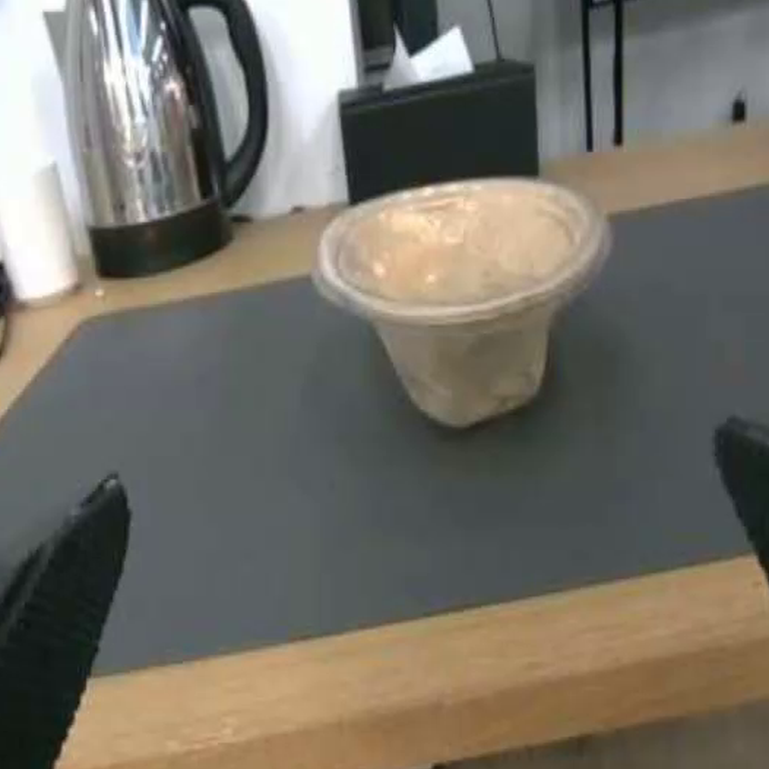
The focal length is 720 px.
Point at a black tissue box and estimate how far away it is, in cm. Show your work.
Position in the image: (468, 124)
Opposite edges: (344, 144), (536, 115)
Apparent size = √((536 - 344)² + (144 - 115)²) = 194 px
True size ≈ 19.7 cm
Depth = focal length × true size / apparent size = 720 × 19.7 / 194 = 73.1 cm
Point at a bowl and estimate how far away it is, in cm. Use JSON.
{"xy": [462, 271], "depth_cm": 44.4}
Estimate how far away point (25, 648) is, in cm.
8.6
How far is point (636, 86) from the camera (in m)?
2.92
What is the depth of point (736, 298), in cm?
42.8
